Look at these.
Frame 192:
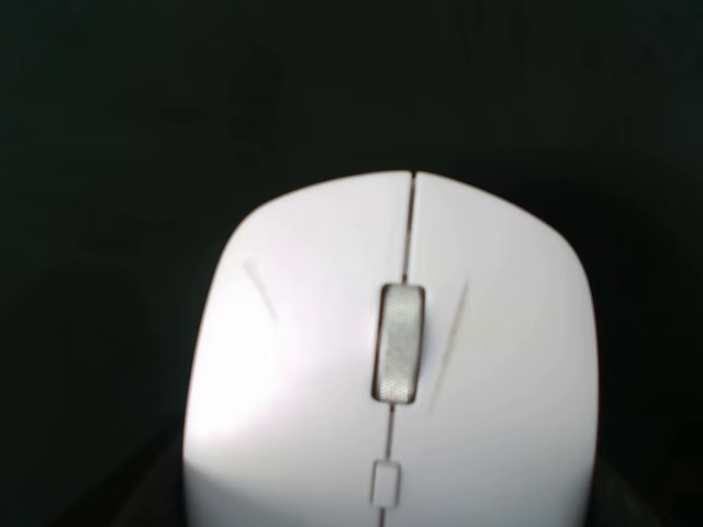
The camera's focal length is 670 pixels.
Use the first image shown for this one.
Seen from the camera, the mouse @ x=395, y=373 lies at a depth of 0.096 metres.
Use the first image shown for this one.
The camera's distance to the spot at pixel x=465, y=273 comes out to 0.100 metres.
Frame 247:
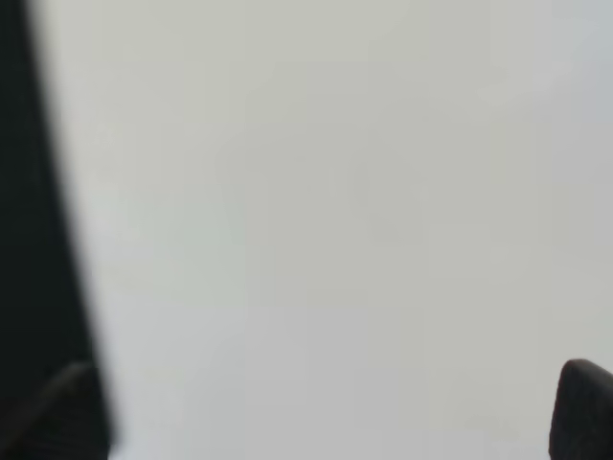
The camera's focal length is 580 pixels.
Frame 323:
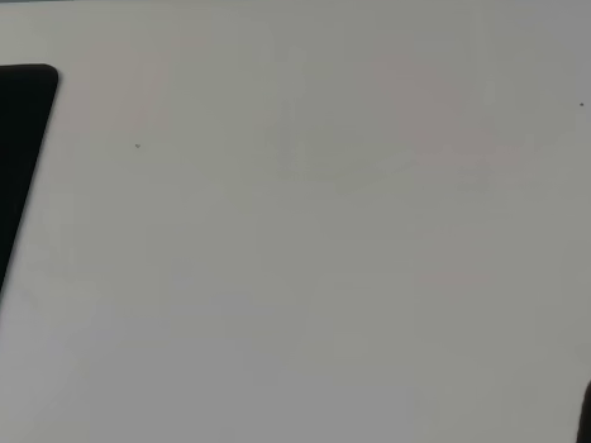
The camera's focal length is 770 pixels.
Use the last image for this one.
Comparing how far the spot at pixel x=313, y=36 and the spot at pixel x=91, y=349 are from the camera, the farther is the spot at pixel x=313, y=36.
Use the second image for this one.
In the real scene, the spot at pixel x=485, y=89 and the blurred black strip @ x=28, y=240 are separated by 0.211 metres, point to point.
